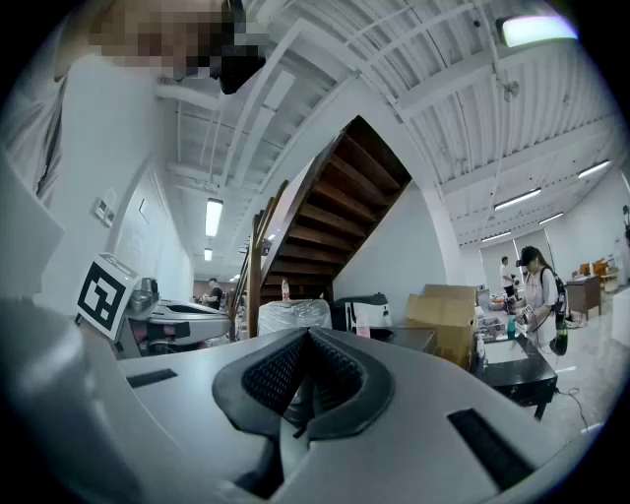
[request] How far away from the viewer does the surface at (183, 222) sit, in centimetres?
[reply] Looks like 227.4 centimetres.
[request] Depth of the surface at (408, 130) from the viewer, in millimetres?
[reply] The depth is 933 millimetres.
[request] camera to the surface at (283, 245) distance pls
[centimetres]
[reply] I'd estimate 157.5 centimetres.
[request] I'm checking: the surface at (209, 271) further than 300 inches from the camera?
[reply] No.
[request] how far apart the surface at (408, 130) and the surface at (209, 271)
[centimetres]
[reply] Somewhere around 567.4 centimetres.
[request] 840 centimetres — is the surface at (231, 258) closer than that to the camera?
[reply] Yes.
